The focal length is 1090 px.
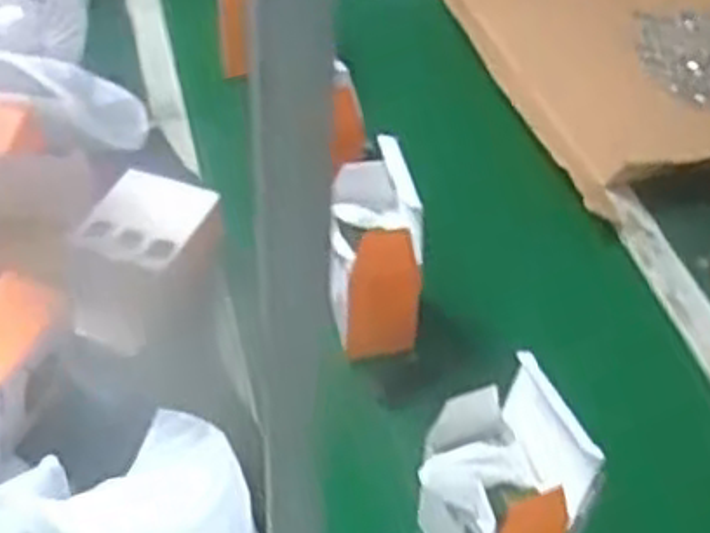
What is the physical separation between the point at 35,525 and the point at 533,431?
35.4cm

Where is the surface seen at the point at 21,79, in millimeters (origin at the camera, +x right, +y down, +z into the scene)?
(-310, -174, 1021)

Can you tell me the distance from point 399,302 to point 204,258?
18.4 cm

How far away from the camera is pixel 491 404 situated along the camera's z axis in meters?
0.772

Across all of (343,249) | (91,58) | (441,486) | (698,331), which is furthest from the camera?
(91,58)

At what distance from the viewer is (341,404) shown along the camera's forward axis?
930 mm

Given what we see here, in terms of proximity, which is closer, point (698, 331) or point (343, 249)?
point (343, 249)

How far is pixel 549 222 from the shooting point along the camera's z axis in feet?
3.597

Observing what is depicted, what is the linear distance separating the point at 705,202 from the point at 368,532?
50.1cm

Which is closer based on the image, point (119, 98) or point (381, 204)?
point (381, 204)

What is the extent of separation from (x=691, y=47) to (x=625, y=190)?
0.887 ft

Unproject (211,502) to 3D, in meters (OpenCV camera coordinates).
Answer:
(-0.098, 0.162, 0.755)

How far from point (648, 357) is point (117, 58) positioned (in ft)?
2.052

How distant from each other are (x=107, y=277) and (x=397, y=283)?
26.2 cm

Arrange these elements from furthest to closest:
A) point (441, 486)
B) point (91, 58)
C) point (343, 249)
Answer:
point (91, 58) > point (343, 249) > point (441, 486)

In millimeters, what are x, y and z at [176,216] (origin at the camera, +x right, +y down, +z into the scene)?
(-160, -45, 985)

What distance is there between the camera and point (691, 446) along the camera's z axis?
937mm

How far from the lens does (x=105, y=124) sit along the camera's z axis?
1090mm

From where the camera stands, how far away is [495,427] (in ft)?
2.555

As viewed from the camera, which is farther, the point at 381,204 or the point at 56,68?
the point at 56,68

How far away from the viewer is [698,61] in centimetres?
125.6

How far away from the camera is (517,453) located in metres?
0.760

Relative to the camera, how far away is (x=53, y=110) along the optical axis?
104.1cm
